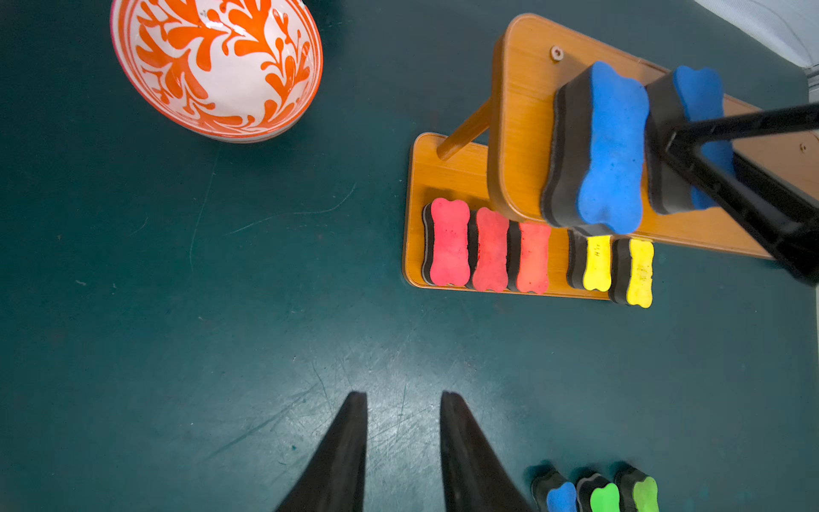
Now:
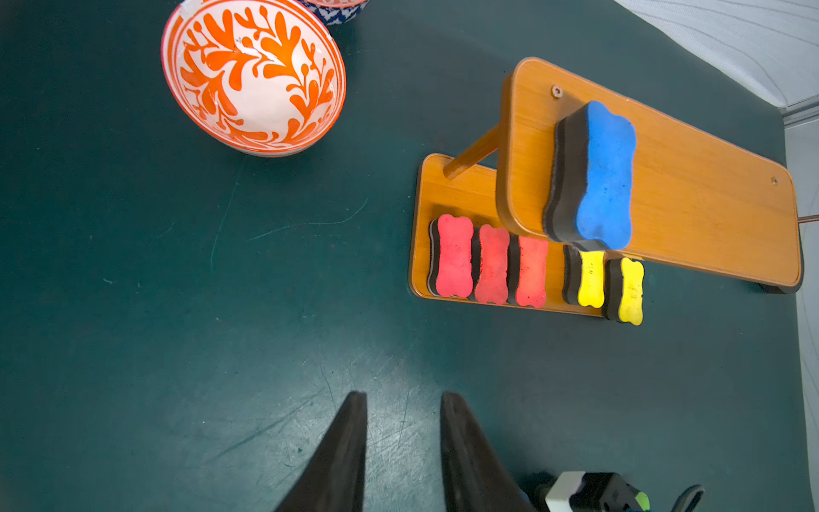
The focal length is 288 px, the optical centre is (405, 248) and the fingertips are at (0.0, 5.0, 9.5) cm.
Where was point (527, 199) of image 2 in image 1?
[522, 179]
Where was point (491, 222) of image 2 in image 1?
[488, 205]
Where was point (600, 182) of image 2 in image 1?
[606, 157]
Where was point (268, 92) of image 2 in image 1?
[240, 72]
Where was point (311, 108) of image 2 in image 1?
[289, 87]
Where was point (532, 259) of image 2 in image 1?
[534, 242]
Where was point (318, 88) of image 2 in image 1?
[294, 65]
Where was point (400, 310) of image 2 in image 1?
[394, 301]
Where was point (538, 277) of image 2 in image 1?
[540, 261]
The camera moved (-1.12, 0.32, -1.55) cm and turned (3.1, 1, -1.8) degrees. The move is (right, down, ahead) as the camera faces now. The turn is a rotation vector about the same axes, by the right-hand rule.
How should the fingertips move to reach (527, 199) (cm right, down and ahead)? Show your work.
Match in image 1: (522, 179)
Lens distortion: small
Corrected for the turn = (522, 179) rotated by (-3.1, -1, 1.8) degrees = (517, 199)
Shift in x = 517 - 527 = -10 px
Pixels from centre = 517 - 405 = 112 px
Depth = (focal length · move right - pixels from centre · move ahead) / shift = (288 · (-1.12) - 112 · (-1.55)) / (-10) = (-322.56 - (-173.6)) / (-10) = -148.96 / (-10) = 14.9 cm
Right of the camera = (x - centre x) · depth / focal length = (527 - 405) · 14.9 / 288 = 6.3 cm
Down from the camera = (y - centre y) · depth / focal length = (199 - 248) · 14.9 / 288 = -2.5 cm
From the fingertips = (right, down, depth) - fingertips = (6.3, -2.5, 14.9) - (0.0, 5.0, 9.5) = (6.3, -7.5, 5.4) cm
Between the fingers? no
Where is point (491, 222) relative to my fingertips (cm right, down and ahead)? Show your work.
Match in image 1: (488, 205)
Lens distortion: small
Corrected for the turn = (488, 205) rotated by (-3.1, -1, 1.8) degrees = (483, 223)
Shift in x = 483 - 491 = -8 px, too small to triangulate
Depth by eye ≈ 30.2 cm
Right of the camera ≈ 9.0 cm
Down from the camera ≈ -2.5 cm
From the fingertips = (right, down, depth) - fingertips = (9.0, -2.5, 30.2) - (0.0, 5.0, 9.5) = (9.0, -7.5, 20.7) cm
Between the fingers? no
